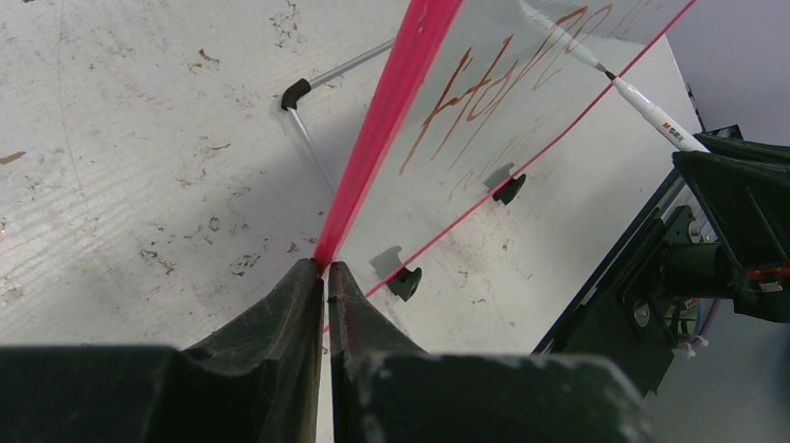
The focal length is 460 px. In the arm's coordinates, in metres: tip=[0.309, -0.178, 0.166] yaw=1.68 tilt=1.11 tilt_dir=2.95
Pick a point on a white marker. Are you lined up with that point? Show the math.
White marker: at (654, 115)
Going straight down, the gripper lands at: (206, 274)
Offset right in the image ≈ 0.232 m
Offset up in the image ≈ 0.099 m
Image right, in the arm's axes = (cos(yaw), sin(yaw)) = (cos(1.68), sin(1.68)) = (-0.109, 0.994)
Image up, in the arm's axes = (-sin(yaw), cos(yaw)) = (-0.994, -0.109)
Move = offset right × image right + offset up × image up = 0.232 × (-0.109, 0.994) + 0.099 × (-0.994, -0.109) = (-0.124, 0.220) m
New position = tip + move = (0.309, -0.178) + (-0.124, 0.220) = (0.185, 0.042) m
Length of the move = √((-0.124)² + 0.220²) = 0.253 m
Lined up (within 0.02 m)? 0.253 ≥ 0.02, so no
